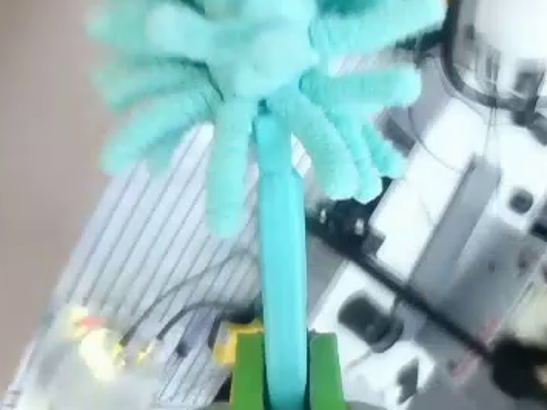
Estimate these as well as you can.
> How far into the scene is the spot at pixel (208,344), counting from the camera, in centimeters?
98.4 cm
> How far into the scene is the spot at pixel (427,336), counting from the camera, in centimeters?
115.4 cm
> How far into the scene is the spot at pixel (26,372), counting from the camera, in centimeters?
79.0 cm
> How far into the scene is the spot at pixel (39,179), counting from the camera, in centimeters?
53.3 cm
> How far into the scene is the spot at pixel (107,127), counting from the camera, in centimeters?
55.1 cm
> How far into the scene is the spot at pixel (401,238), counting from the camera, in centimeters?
101.5 cm
